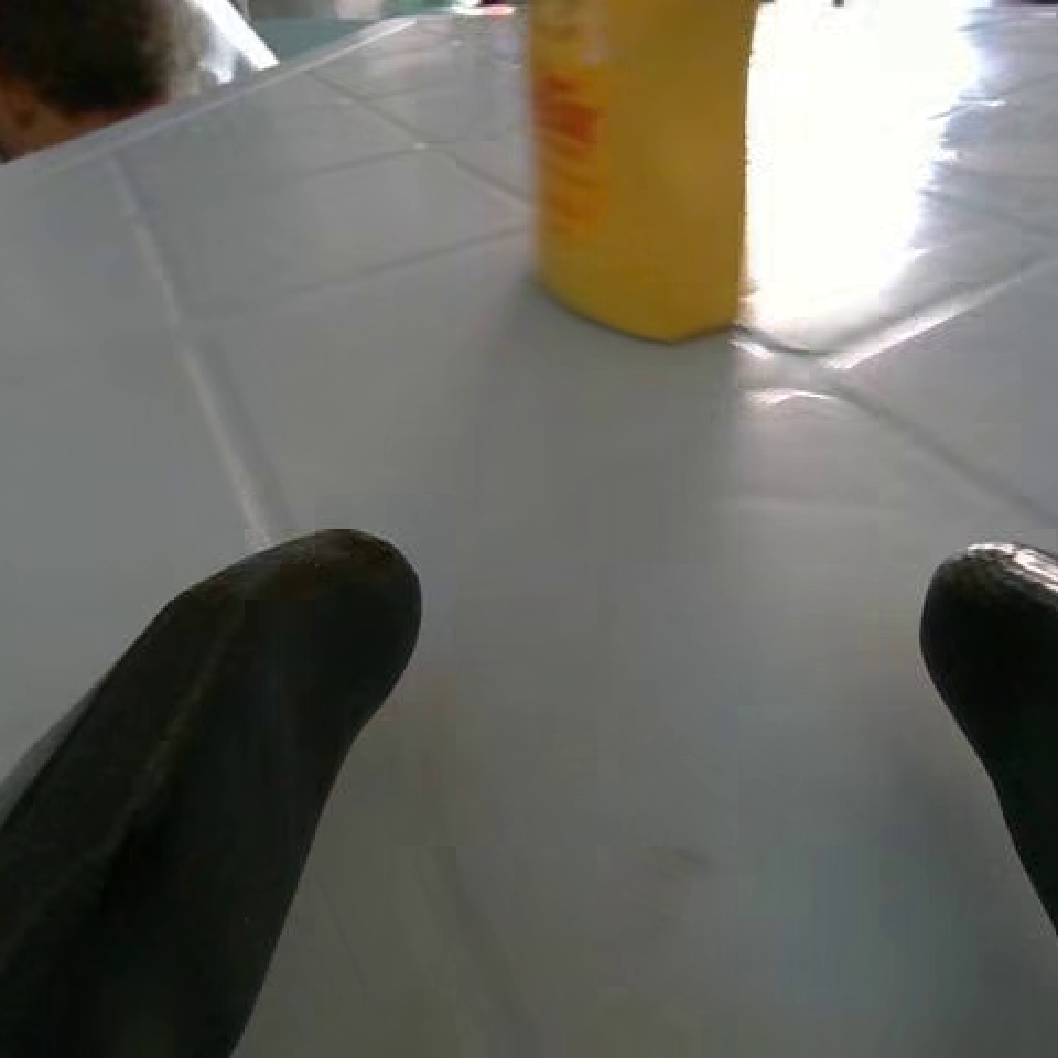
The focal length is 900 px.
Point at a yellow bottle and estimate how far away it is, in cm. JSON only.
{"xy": [642, 153], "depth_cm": 17.8}
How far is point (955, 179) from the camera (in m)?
0.29
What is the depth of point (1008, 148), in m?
0.32
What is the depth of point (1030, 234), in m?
0.25
